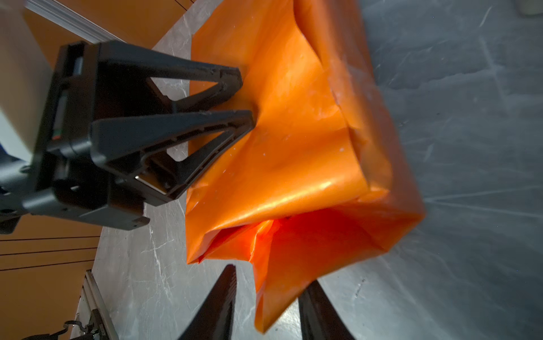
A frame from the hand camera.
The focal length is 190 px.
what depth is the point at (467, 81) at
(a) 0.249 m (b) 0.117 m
b
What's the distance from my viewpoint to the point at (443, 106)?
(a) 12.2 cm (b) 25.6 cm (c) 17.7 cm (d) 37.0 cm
a
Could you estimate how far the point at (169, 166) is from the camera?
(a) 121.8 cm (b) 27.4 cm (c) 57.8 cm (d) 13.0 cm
d
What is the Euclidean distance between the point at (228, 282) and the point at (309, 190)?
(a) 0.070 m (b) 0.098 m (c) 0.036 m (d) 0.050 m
d
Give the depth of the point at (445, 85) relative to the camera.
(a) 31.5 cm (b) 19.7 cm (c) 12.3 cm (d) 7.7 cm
c
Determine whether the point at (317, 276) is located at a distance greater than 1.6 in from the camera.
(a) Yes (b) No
a
